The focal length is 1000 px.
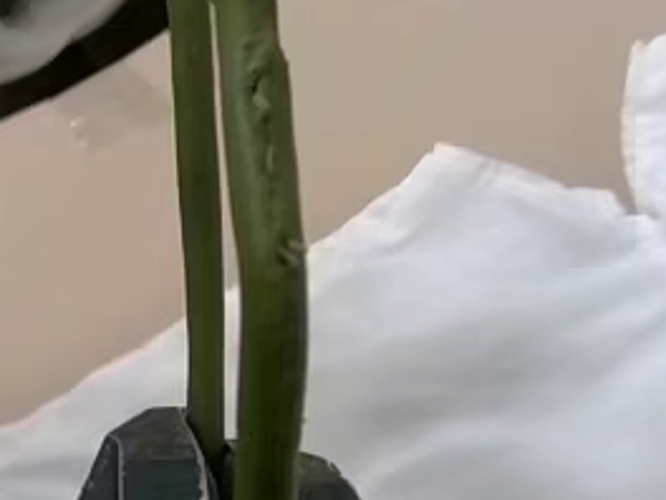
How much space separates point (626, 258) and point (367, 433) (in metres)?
0.110

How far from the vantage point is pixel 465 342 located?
0.356 metres

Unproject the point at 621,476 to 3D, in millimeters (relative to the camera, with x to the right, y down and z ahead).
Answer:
(80, 64, 293)

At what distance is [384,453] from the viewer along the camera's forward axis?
324 millimetres

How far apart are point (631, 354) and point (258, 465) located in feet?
0.921

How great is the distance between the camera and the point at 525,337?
349mm

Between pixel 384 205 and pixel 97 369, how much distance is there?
0.456 ft

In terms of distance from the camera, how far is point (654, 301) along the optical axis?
34.6 centimetres

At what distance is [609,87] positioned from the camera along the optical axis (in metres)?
0.472

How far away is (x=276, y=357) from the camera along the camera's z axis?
6.3cm

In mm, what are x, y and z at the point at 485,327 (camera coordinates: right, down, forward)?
(51, 27, 360)

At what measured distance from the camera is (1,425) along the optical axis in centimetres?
40.4

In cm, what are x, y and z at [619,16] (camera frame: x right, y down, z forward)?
(13.1, -10.8, 52.2)

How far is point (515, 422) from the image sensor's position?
0.317 meters

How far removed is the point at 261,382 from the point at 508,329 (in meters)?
0.298

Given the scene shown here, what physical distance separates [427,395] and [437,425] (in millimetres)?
15

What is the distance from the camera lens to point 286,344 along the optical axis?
0.209ft

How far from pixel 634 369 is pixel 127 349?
206 mm
